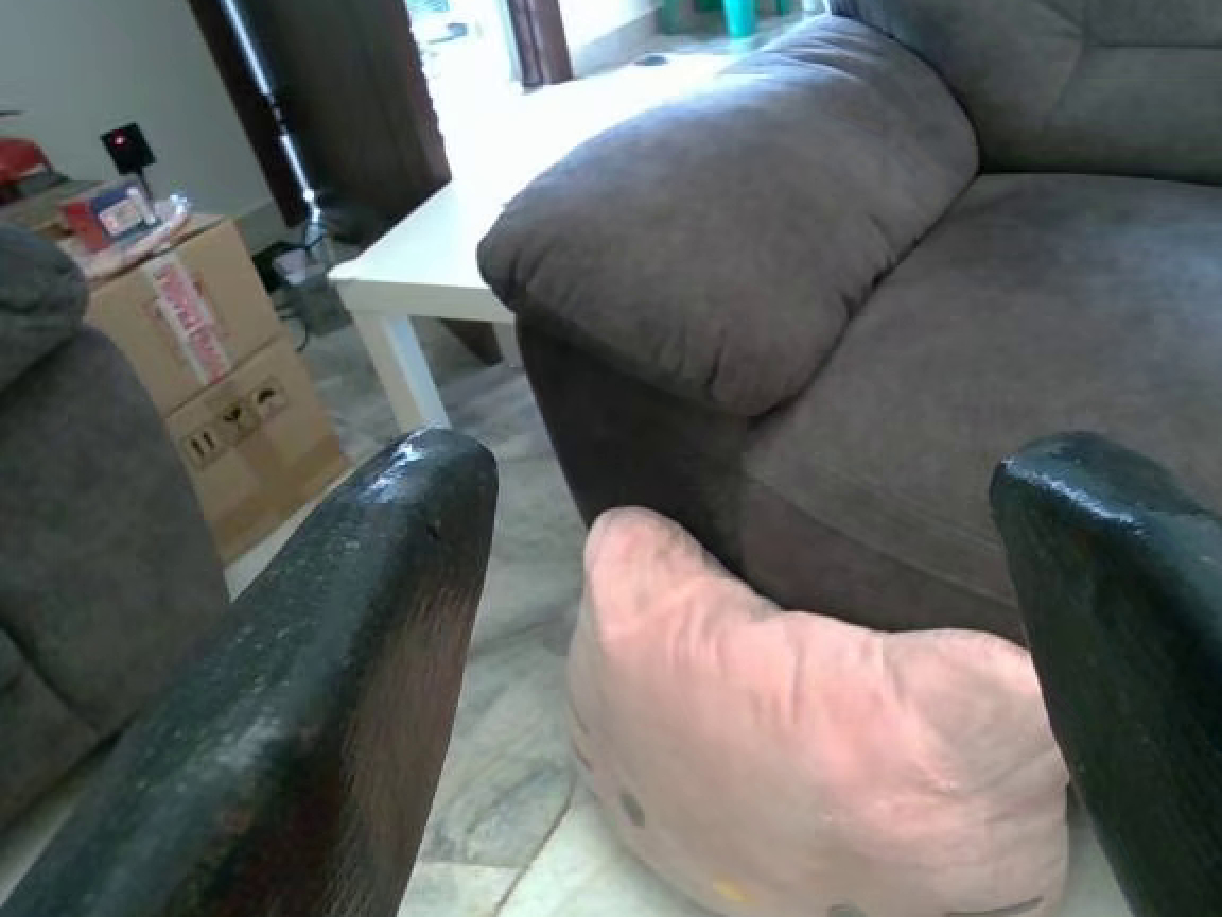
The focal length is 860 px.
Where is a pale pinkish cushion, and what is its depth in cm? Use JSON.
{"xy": [809, 769], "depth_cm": 57.7}
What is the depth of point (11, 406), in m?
0.767
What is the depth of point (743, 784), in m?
0.609
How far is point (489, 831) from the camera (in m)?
0.828
